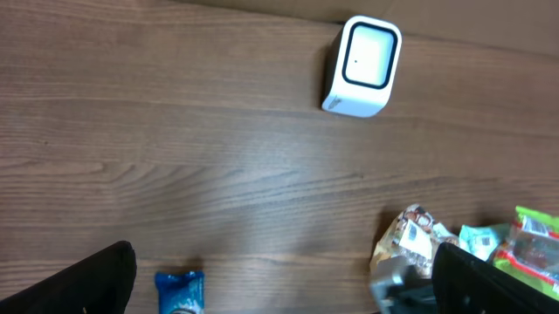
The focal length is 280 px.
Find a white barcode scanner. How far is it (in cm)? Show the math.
Pixel: (362, 55)
Endpoints: (351, 115), (371, 17)
Apparent size = √((371 - 351)² + (115 - 17)²) = 100 px
Real size ≈ 14.0 cm
Distance = focal length × real size / apparent size = 280 × 14.0 / 100 = 39.2 cm
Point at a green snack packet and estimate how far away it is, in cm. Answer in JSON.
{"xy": [534, 244], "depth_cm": 39.5}
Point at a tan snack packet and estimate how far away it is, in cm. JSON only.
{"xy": [409, 240], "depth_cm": 39.6}
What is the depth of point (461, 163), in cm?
48.9
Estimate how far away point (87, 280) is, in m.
0.069
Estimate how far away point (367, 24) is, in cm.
38.7
